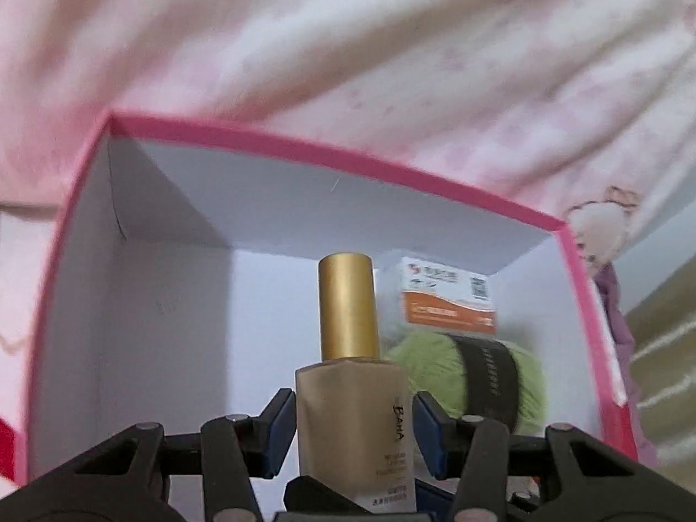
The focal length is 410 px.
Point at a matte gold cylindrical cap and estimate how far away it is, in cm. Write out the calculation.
Location: (348, 307)
Edge pixels: (346, 253), (350, 357)
Size in pixels = √((350 - 346)² + (357 - 253)²) = 104 px
Actual size ≈ 4.0 cm
Distance from the camera = focal length × actual size / size in pixels = 410 × 4.0 / 104 = 15.8 cm
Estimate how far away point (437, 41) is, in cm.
17.9
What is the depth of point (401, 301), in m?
0.267
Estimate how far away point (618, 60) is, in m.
0.187
